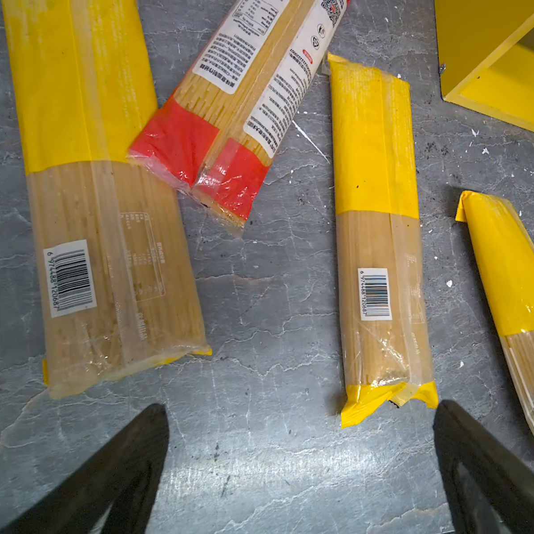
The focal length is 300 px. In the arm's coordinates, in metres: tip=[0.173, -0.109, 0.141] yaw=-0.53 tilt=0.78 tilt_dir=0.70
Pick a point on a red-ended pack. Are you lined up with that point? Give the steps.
Red-ended pack: at (207, 143)
Spot straight below the gripper: (242, 375)
Error right in the image ≈ -0.036 m
Error up in the image ≈ 0.153 m
Image right, in the arm's axes = (cos(yaw), sin(yaw)) = (cos(-0.53), sin(-0.53)) = (0.863, -0.506)
Image up, in the arm's axes = (-sin(yaw), cos(yaw)) = (0.506, 0.863)
Move = error right * image right + error up * image up = -0.036 * (0.863, -0.506) + 0.153 * (0.506, 0.863) = (0.046, 0.150) m
Target = tip + move = (0.173, -0.109) + (0.046, 0.150) = (0.219, 0.041) m
Length of the move = sqrt(0.046^2 + 0.150^2) = 0.157 m
Lined up (within 0.02 m)? 0.157 >= 0.02, so no
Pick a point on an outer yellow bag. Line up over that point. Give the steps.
Outer yellow bag: at (379, 238)
Spot straight below the gripper: (242, 375)
Error right in the image ≈ 0.104 m
Error up in the image ≈ 0.099 m
Image right, in the arm's axes = (cos(yaw), sin(yaw)) = (cos(-0.53), sin(-0.53)) = (0.863, -0.506)
Image up, in the arm's axes = (-sin(yaw), cos(yaw)) = (0.506, 0.863)
Move = error right * image right + error up * image up = 0.104 * (0.863, -0.506) + 0.099 * (0.506, 0.863) = (0.140, 0.033) m
Target = tip + move = (0.173, -0.109) + (0.140, 0.033) = (0.313, -0.076) m
Length of the move = sqrt(0.140^2 + 0.033^2) = 0.144 m
Lined up already (within 0.02 m)? 0.144 >= 0.02, so no
